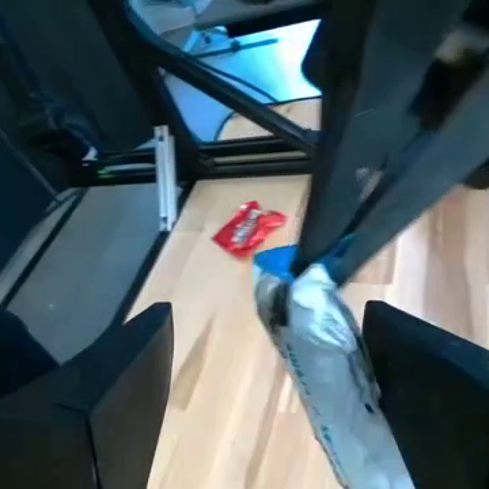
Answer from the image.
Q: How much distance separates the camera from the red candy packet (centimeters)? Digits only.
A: 58.9
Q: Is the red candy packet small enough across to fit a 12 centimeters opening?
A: yes
